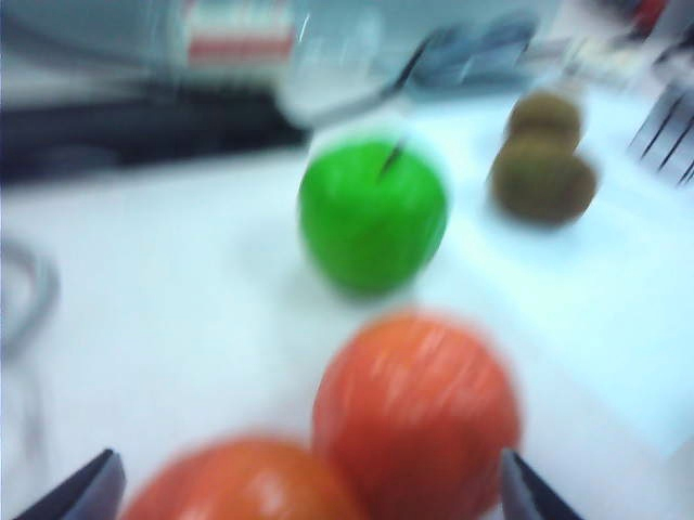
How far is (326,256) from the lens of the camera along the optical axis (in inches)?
9.67

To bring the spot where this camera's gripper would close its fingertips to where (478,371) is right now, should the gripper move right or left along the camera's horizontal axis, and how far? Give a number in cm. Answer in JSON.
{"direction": "right", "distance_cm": 4.9}

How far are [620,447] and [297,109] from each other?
1.100ft

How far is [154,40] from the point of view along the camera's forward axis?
0.359 m

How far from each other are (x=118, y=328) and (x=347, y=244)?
11.9cm

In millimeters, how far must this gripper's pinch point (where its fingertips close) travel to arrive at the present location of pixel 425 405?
64

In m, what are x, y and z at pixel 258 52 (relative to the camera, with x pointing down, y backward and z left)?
(-0.164, -0.389, 0.077)

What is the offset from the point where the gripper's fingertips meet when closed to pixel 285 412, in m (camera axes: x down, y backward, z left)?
(0.030, -0.127, 0.022)

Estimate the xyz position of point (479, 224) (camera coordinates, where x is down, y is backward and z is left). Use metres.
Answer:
(-0.025, -0.338, -0.085)

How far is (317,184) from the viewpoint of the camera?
239 mm

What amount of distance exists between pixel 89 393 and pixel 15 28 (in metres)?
0.309

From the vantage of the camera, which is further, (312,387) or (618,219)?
(618,219)

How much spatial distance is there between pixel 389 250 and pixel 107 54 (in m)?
0.323

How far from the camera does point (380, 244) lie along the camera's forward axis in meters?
0.234

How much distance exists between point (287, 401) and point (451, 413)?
0.323 feet

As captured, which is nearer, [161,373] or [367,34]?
[161,373]

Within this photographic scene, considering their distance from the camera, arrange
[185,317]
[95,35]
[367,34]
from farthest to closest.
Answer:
1. [367,34]
2. [95,35]
3. [185,317]

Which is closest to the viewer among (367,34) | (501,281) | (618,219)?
(501,281)

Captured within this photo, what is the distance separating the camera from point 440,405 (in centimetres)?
15.1

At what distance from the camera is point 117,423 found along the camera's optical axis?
0.684 ft

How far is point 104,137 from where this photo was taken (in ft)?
1.085

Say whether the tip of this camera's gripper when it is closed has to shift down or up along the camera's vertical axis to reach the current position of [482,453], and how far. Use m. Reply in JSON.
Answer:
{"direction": "down", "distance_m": 0.021}

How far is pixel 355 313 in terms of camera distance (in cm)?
26.8

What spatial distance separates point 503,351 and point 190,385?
15.9cm

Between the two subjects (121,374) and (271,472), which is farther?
(121,374)

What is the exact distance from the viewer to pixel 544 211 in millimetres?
325

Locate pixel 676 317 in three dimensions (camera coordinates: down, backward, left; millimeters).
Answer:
(34, -298, -193)
